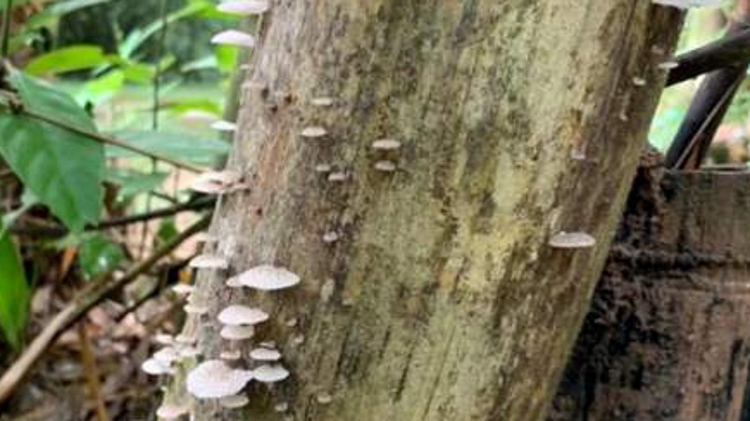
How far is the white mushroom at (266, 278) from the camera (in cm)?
34.4
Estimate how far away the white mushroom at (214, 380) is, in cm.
34.5
